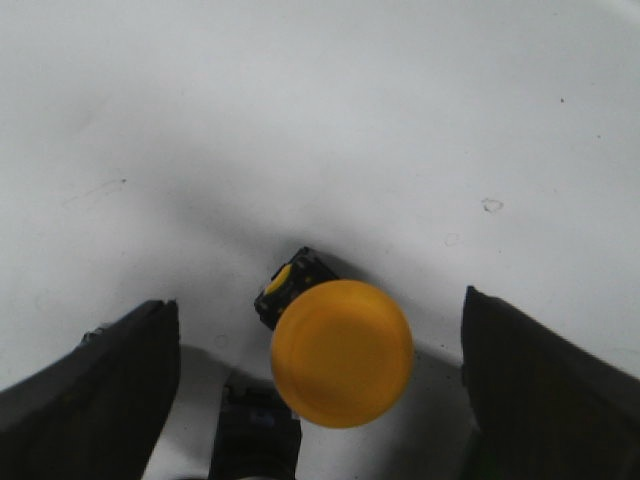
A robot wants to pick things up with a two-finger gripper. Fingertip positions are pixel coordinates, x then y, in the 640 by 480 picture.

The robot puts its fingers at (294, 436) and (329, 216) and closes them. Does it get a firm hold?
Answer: Yes

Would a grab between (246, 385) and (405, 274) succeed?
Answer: Yes

